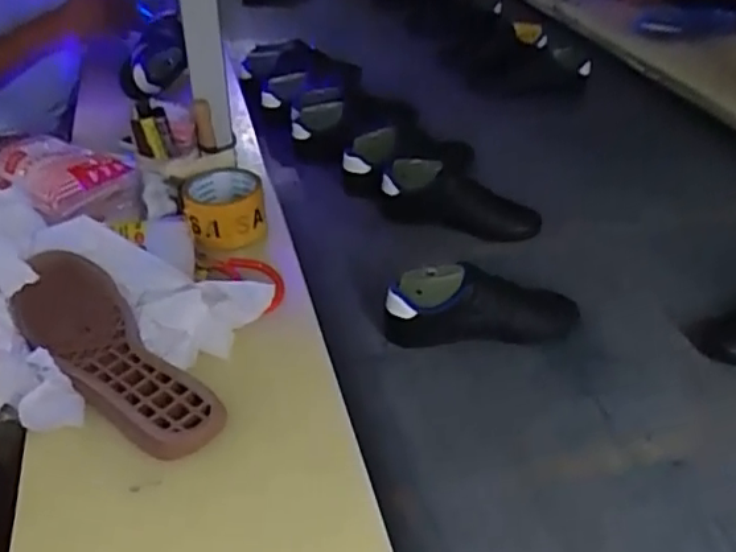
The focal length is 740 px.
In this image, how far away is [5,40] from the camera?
103.8cm

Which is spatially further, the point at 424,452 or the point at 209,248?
the point at 209,248

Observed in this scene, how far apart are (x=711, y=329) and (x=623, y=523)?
0.293 meters

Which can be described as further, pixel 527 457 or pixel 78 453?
pixel 527 457

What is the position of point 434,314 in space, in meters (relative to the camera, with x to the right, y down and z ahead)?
(0.070, 0.041, 0.784)

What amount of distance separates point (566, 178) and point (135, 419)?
0.773m

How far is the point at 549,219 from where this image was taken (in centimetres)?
104.8

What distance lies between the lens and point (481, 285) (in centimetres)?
78.1

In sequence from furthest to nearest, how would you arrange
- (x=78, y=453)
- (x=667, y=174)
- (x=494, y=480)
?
(x=667, y=174) → (x=494, y=480) → (x=78, y=453)

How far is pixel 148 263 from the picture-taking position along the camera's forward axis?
29.31 inches

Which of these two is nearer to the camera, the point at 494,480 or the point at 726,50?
the point at 494,480

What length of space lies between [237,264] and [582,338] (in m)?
0.389

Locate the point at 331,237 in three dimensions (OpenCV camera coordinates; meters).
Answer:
(-0.055, -0.058, 1.090)

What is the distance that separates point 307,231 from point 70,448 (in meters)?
0.575

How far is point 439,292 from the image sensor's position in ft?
2.536

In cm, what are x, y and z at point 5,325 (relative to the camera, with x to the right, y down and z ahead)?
(-32.7, 4.5, 66.0)

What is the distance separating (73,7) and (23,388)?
65.1 cm

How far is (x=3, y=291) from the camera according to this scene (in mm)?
670

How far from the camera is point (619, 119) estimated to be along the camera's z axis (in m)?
1.209

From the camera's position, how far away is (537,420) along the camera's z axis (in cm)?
71.5

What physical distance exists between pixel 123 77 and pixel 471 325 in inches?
26.60

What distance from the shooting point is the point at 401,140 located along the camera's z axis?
100.6 centimetres

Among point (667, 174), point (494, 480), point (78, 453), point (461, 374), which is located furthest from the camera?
point (667, 174)
